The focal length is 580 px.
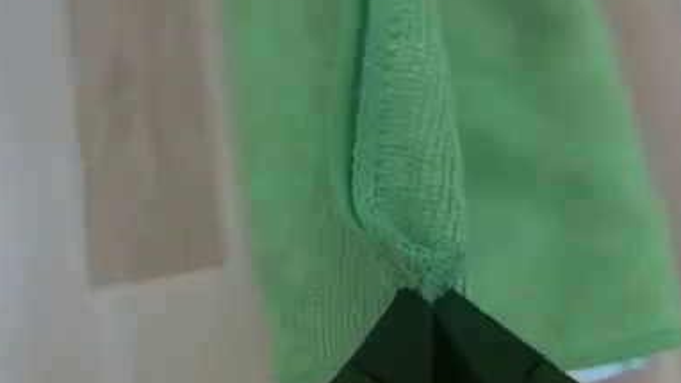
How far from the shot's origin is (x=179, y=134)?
20.2 centimetres

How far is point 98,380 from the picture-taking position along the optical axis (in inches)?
7.37

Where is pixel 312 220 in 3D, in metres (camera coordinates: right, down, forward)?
(-0.009, 0.009, 0.186)

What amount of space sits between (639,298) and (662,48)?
87mm

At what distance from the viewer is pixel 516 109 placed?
0.18 m

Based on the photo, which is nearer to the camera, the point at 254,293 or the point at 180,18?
the point at 254,293

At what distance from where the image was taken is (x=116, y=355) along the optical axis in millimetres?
189

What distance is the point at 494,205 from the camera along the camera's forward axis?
17.6 cm

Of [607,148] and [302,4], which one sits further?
[302,4]

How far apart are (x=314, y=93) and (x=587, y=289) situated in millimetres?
106

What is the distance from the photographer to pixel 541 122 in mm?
182

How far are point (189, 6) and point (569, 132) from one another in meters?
0.14

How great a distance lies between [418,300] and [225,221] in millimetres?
111

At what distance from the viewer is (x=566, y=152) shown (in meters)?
0.18

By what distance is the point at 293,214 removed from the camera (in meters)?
0.19

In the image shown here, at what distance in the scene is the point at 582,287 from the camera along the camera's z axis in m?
0.17

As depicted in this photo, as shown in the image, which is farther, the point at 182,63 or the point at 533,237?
the point at 182,63

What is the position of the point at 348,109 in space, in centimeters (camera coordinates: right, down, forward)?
(0.3, -2.6, 18.4)

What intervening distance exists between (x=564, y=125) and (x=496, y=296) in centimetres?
5.9

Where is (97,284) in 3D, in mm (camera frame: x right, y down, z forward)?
(-80, 31, 194)
